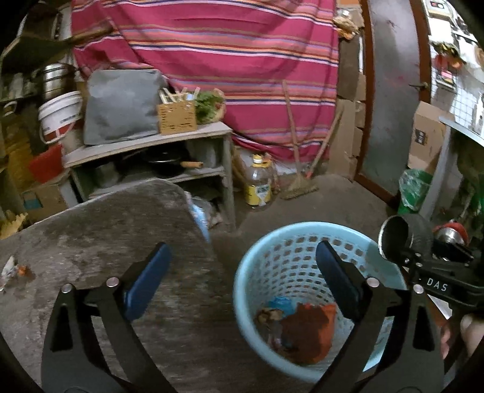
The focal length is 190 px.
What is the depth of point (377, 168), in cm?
120.8
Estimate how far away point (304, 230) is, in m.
0.30
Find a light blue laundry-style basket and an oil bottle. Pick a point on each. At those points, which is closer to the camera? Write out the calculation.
Light blue laundry-style basket: at (279, 265), depth ≈ 31.5 cm
Oil bottle: at (257, 176), depth ≈ 108.3 cm
Depths: 31.5 < 108.3
Closer to the camera: light blue laundry-style basket
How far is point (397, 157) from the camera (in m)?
1.00
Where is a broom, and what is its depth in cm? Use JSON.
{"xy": [301, 186], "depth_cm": 130.6}
